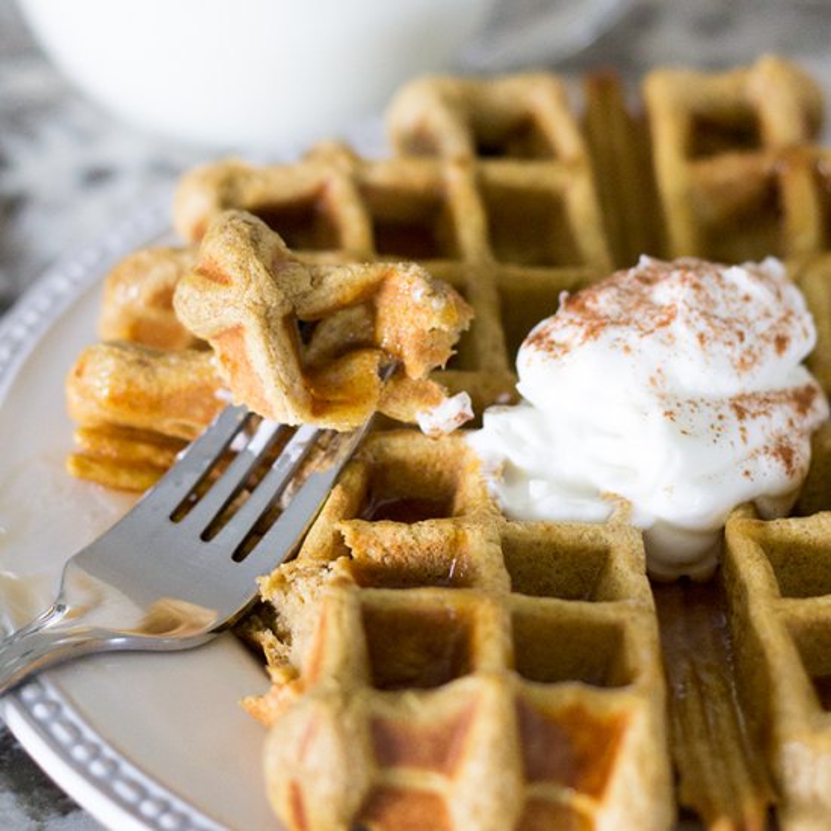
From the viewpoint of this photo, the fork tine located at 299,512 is 32 centimetres away.
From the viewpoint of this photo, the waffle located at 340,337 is 32 centimetres away.
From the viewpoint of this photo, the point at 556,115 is 41 centimetres away.
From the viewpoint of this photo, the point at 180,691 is 30 centimetres away.
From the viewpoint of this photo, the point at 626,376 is 32 centimetres away.
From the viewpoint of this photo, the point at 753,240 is 40 centimetres away.
